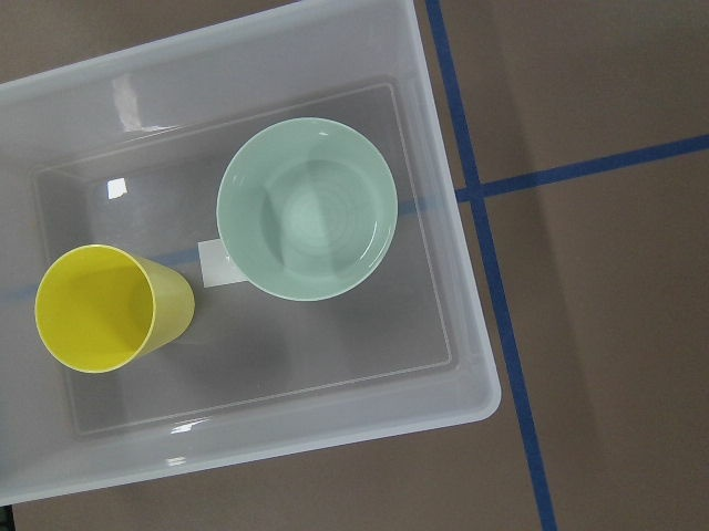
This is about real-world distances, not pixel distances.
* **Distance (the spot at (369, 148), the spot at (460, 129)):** 8.1 centimetres
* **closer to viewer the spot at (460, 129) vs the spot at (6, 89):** the spot at (6, 89)
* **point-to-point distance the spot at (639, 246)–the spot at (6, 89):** 41.7 centimetres
